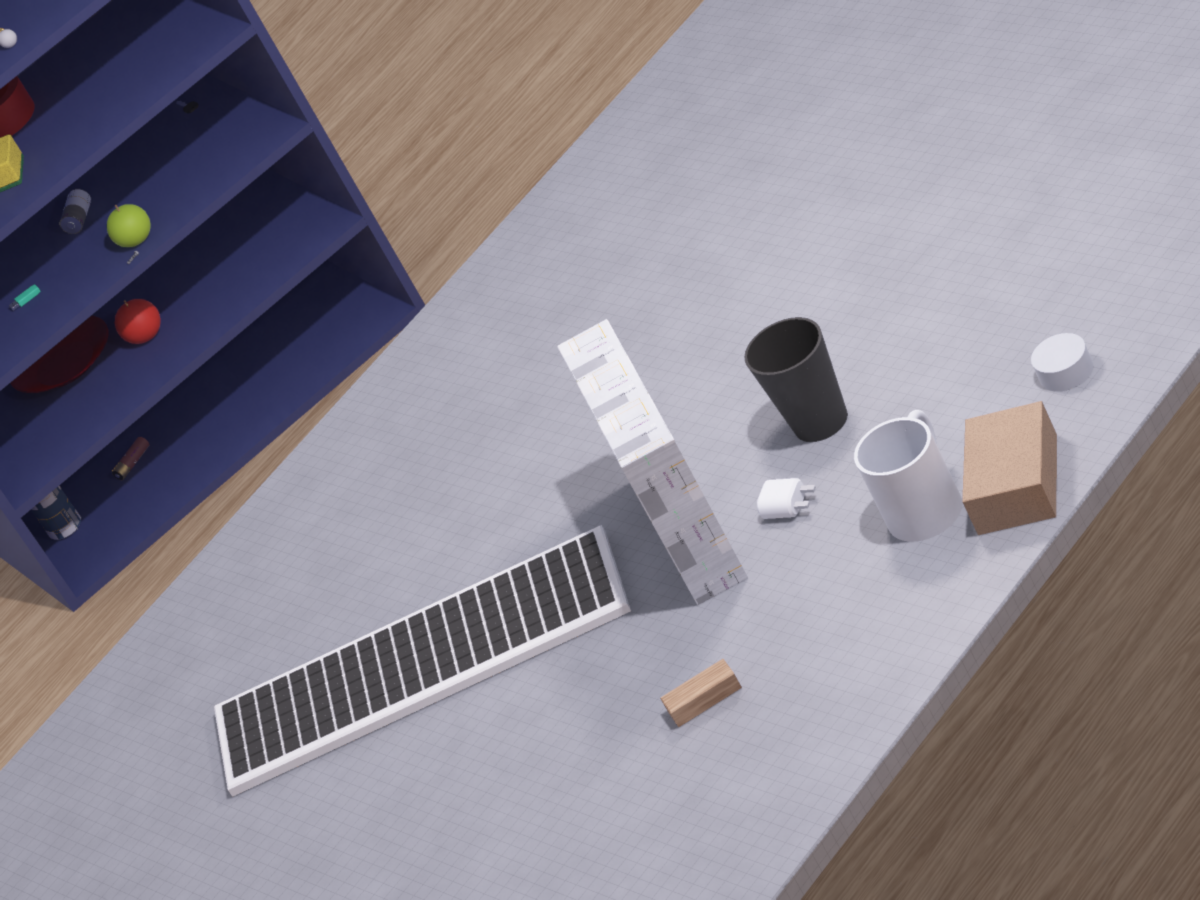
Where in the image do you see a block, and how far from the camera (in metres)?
(701, 692), 3.404 metres

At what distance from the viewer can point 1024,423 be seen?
11.340 feet

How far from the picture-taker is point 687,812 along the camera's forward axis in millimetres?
3328

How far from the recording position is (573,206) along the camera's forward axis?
13.478 feet

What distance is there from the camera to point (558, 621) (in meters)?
3.57

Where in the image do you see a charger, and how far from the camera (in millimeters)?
(783, 498), 3554 millimeters

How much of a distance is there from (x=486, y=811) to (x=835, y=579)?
39.6cm

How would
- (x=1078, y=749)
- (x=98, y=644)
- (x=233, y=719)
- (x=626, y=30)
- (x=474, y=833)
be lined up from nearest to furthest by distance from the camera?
(x=474, y=833) → (x=233, y=719) → (x=1078, y=749) → (x=98, y=644) → (x=626, y=30)

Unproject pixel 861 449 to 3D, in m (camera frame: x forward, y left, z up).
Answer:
(3.463, -0.247, 0.000)

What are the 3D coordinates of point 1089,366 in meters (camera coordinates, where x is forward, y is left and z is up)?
(3.540, -0.473, 0.081)

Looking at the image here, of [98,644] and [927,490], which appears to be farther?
[98,644]

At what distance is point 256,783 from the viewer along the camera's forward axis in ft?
11.80

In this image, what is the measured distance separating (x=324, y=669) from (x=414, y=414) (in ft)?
1.27

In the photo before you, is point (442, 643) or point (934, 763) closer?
point (442, 643)

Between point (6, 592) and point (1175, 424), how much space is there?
69.15 inches

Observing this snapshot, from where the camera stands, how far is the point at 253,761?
360.2 centimetres

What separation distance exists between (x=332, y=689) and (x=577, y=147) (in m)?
0.84

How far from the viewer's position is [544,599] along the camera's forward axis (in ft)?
11.82

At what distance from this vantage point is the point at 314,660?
3683mm
